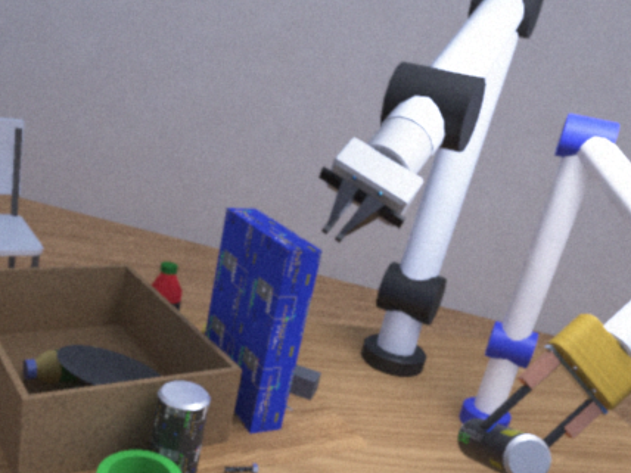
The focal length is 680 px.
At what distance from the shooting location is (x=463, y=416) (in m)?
1.159

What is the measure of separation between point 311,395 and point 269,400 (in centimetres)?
15.4

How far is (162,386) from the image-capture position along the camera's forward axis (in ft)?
2.698

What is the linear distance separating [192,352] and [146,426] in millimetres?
177

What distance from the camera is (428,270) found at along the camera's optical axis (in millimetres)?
1263

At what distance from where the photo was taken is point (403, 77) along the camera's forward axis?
0.870 m

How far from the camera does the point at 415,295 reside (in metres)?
1.253

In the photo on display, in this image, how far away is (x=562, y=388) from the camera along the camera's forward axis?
140.5 centimetres

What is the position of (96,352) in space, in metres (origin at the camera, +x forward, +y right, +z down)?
(1.006, -0.337, 0.179)

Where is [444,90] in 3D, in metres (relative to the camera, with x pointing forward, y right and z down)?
(0.849, 0.150, -0.171)

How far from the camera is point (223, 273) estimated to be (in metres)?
1.059

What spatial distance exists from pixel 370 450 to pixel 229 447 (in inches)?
8.75

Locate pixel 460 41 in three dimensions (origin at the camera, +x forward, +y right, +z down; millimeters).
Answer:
(991, 196, -264)

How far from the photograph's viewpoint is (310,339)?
4.466ft

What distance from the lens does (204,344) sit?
98.0cm
